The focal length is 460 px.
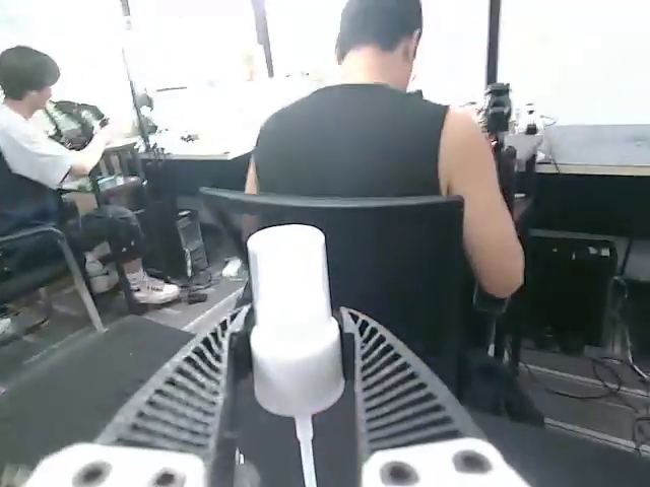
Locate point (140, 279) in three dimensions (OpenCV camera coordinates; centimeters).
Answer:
(-84.0, 19.6, 218.0)

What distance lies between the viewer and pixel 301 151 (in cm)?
73.3

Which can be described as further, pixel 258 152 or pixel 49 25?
pixel 49 25

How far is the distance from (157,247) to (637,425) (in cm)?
204.7

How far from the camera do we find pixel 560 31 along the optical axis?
1653 millimetres

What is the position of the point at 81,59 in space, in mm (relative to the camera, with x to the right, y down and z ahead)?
(-1435, -1084, 2802)

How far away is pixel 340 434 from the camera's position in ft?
1.573

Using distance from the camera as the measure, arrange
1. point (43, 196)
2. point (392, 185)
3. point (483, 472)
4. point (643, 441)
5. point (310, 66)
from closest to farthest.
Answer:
1. point (483, 472)
2. point (392, 185)
3. point (643, 441)
4. point (43, 196)
5. point (310, 66)

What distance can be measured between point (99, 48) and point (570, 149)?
8.712 feet

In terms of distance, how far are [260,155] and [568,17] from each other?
143.2cm

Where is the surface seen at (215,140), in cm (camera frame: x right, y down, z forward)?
(-49.9, -47.3, 223.5)

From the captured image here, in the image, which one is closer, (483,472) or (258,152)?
(483,472)

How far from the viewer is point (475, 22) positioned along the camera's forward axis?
175.1 centimetres

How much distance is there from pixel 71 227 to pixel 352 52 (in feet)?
5.160

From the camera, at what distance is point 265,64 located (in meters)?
2.387

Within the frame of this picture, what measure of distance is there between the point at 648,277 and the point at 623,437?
657 millimetres

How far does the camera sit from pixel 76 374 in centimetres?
61.5

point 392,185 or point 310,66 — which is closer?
point 392,185

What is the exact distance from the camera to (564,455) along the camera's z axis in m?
0.428

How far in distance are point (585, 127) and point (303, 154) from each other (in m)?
1.456

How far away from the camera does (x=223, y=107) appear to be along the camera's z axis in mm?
2477

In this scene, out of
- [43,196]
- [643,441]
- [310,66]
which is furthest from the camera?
[310,66]

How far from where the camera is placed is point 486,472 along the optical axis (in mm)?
74
